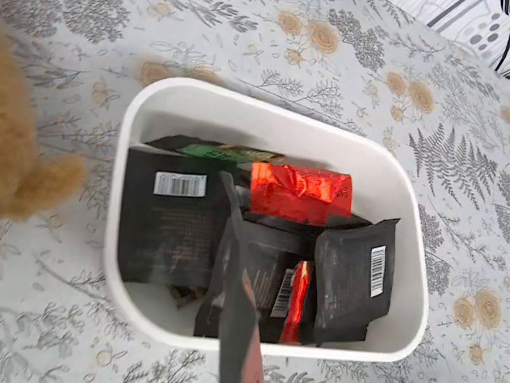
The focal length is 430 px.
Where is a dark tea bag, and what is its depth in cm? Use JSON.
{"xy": [355, 254], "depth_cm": 31.1}
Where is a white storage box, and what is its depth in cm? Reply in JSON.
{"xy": [179, 105], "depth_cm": 29.8}
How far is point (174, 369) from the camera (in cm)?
29.3
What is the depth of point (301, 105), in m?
0.421
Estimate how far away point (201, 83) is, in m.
0.288
